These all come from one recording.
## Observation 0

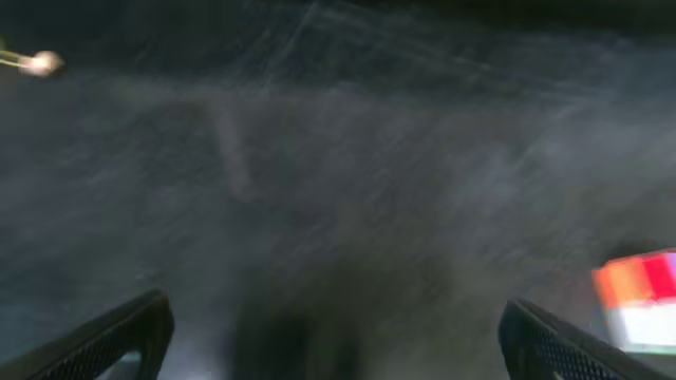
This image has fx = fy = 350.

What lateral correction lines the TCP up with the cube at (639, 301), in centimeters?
Right by 18.7 cm.
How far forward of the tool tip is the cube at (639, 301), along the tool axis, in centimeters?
8.6 cm.
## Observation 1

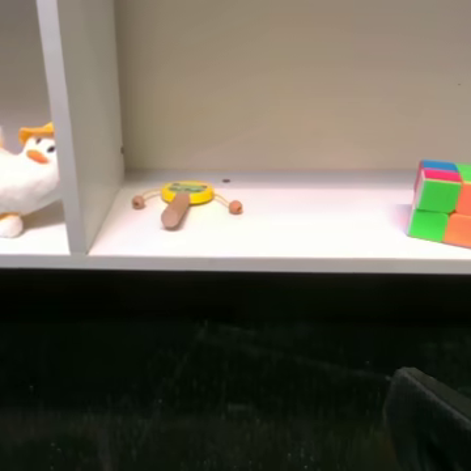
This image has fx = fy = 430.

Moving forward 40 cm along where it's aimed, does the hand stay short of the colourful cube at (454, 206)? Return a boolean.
False
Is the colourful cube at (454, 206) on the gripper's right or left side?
Right.
